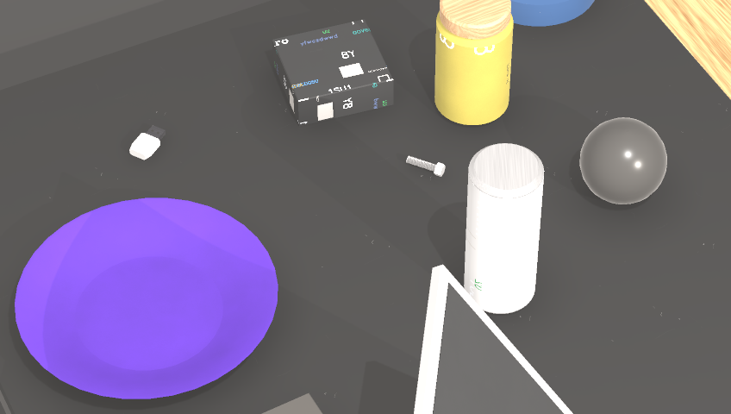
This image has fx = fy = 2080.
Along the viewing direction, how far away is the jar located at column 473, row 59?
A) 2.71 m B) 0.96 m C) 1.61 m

C

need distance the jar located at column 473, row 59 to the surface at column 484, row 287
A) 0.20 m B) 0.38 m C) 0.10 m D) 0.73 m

A

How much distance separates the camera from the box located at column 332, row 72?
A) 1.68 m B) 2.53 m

A

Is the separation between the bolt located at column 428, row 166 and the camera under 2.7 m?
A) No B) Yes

B

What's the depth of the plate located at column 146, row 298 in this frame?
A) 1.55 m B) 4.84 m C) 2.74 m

A

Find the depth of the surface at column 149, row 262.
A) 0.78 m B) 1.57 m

B

